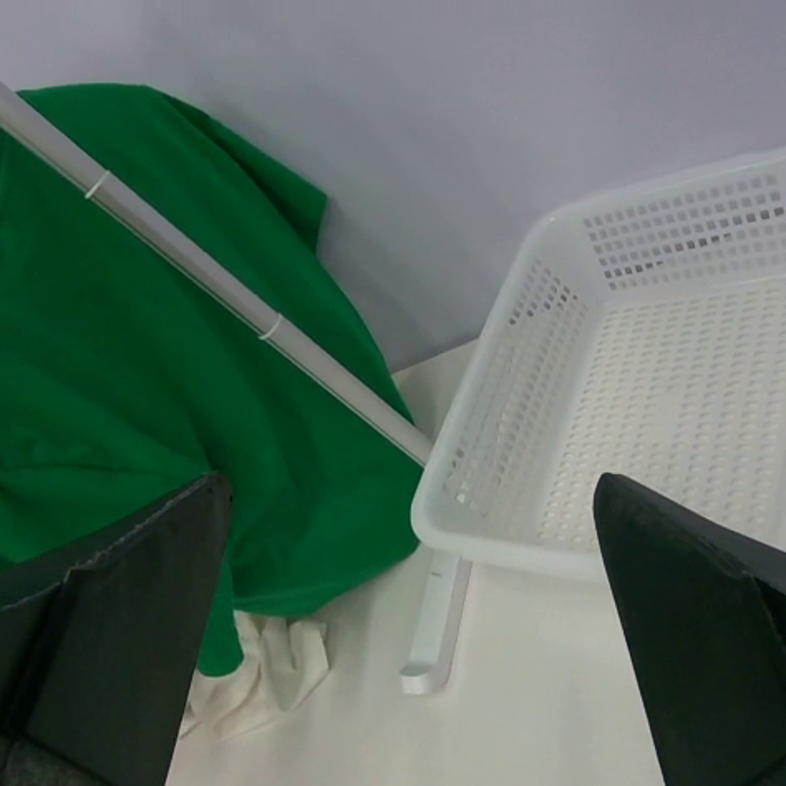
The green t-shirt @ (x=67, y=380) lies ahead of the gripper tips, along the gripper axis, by 0.189 metres.
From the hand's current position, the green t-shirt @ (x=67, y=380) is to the left.
